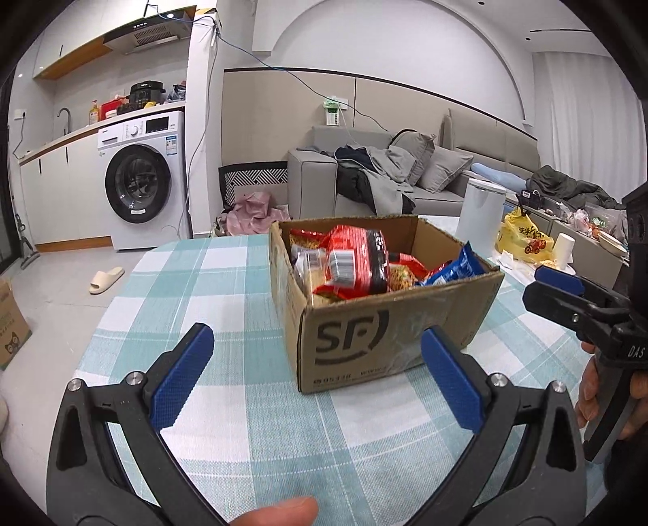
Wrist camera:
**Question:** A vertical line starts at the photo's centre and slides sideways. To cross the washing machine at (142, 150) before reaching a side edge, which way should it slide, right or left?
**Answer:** left

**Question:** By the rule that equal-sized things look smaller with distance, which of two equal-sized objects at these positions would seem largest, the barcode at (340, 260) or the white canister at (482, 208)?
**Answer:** the barcode

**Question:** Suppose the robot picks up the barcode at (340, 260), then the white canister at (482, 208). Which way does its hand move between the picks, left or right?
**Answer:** right

